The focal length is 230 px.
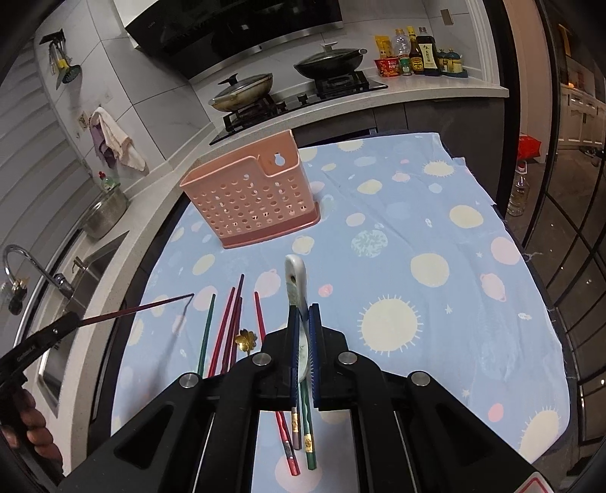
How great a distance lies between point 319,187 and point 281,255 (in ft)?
0.571

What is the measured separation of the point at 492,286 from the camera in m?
0.209

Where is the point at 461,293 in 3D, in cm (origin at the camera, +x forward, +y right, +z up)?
(22.1, 17.7, -4.3)

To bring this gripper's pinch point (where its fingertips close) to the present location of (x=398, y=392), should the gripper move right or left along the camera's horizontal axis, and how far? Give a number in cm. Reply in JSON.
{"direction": "right", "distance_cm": 3.1}

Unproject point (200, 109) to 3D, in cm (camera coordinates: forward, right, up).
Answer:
(109.3, -61.4, 85.5)

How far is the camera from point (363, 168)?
0.449 m

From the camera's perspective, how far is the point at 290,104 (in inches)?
33.93

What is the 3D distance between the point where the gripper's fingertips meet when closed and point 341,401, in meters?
0.066

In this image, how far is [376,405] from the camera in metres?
0.056

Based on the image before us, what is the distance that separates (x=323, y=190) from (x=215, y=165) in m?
0.205

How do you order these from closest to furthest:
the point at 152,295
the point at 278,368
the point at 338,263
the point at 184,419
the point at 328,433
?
the point at 184,419
the point at 278,368
the point at 328,433
the point at 338,263
the point at 152,295

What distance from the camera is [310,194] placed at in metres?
0.353

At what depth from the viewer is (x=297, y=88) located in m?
1.070

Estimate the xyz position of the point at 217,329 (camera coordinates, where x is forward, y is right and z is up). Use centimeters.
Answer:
(30.1, -12.2, -10.4)

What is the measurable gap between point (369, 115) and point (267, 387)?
0.861 meters

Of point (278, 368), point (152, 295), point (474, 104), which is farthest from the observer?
point (474, 104)

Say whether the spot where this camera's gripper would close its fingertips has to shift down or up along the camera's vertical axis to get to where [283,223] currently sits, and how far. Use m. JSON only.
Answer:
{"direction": "up", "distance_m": 0.087}

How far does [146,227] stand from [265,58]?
1106 mm

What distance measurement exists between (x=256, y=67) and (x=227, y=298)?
4.214ft

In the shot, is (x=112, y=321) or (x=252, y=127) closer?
(x=112, y=321)

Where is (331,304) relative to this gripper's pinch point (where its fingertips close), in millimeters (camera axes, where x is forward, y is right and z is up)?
(144, 31, -22)

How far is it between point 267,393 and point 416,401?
0.156 feet

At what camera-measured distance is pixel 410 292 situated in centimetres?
24.8

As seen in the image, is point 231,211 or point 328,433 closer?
point 328,433

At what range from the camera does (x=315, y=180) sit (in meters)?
0.474

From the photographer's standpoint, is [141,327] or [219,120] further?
[219,120]

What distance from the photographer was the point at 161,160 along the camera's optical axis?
79.4 centimetres
